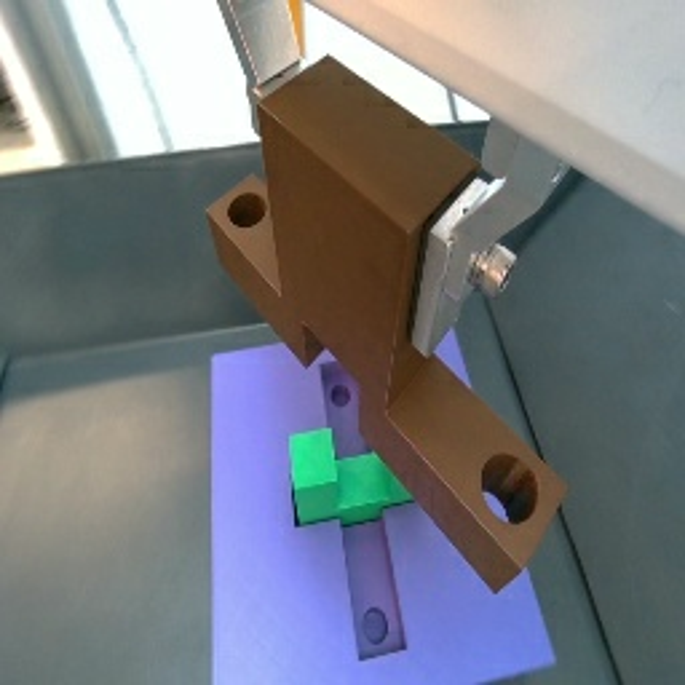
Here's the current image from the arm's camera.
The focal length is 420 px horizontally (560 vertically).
The range from the camera to the surface at 44,338 is 43.7 centimeters.
The actual distance between the surface at 590,346 and the surface at 341,180 is close to 36.4 centimeters.
The surface at 303,322 is at a depth of 17.9 centimeters.
The extra depth of the surface at 84,151 over the surface at 341,180 is 30.3 centimeters.
Along the camera's viewing axis, the surface at 590,346 is 38.6 centimeters out.
From the lens, the surface at 533,124 is about 6.9 centimeters away.
